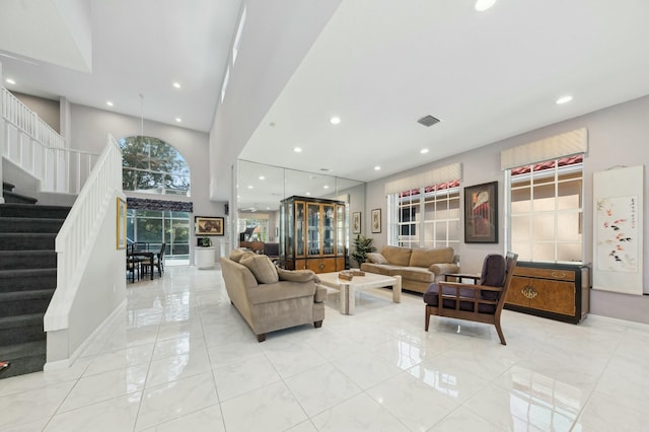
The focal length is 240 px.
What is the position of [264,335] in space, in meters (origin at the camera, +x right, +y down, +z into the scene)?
(-0.67, 1.33, 2.63)

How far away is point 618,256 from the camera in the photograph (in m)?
2.99

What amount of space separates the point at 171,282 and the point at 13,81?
723 centimetres

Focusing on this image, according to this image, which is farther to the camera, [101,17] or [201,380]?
[101,17]

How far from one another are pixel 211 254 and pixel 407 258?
6.73m

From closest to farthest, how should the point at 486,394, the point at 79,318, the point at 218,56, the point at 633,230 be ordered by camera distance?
the point at 486,394 → the point at 79,318 → the point at 633,230 → the point at 218,56

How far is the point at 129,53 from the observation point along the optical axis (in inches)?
217

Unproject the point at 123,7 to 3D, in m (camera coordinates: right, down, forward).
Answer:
(-3.77, -3.90, 4.42)

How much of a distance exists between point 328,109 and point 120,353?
3.49 meters

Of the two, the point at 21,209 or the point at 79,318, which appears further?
the point at 21,209

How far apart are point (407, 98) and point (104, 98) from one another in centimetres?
928

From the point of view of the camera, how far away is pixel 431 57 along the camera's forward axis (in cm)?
215

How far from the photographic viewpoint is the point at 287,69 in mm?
2432

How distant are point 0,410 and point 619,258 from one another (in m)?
6.07

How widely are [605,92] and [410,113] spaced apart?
2.21m

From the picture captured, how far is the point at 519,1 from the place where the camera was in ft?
5.43

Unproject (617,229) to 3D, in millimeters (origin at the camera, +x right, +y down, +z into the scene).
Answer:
(3719, 174, 3002)

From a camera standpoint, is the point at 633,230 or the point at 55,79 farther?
the point at 55,79

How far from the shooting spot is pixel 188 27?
192 inches

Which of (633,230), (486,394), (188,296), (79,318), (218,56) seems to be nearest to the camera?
(486,394)

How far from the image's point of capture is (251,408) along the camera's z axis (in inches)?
62.4

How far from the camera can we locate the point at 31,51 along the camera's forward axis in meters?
2.87

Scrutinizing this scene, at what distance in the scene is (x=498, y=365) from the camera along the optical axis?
2.11 meters
